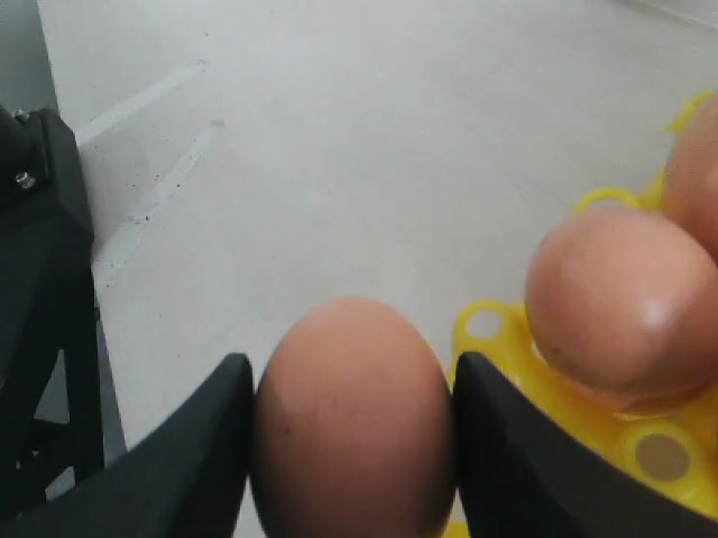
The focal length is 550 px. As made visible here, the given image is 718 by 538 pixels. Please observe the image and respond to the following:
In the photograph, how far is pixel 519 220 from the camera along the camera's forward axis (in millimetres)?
219

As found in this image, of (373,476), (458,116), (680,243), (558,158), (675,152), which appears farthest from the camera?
(458,116)

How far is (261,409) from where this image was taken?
10.3 centimetres

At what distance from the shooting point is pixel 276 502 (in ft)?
0.306

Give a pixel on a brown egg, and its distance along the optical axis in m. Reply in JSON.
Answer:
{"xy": [353, 420], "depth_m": 0.091}

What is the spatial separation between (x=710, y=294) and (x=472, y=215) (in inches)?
4.63

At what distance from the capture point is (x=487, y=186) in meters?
0.235

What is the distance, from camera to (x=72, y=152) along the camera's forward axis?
329mm

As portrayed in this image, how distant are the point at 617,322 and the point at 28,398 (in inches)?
9.72

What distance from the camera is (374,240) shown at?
0.775ft

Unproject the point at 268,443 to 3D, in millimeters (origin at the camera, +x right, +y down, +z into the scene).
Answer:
(-15, 35, 97)

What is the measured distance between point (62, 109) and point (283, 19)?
0.174 metres

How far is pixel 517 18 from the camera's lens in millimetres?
300

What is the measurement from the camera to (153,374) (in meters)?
0.229

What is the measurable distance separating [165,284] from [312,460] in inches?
7.46

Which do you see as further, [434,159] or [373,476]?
[434,159]

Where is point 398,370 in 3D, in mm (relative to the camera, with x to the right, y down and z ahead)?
(7, 22, 98)

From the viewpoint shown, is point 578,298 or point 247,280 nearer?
point 578,298
